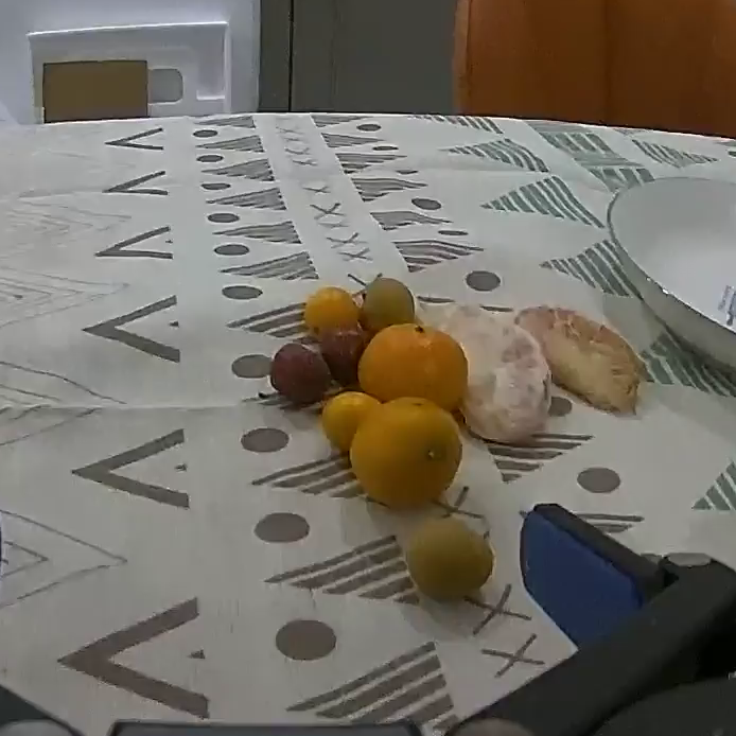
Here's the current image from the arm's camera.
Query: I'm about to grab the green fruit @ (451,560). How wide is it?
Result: 2.6 cm
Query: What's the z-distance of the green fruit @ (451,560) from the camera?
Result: 23.3 cm
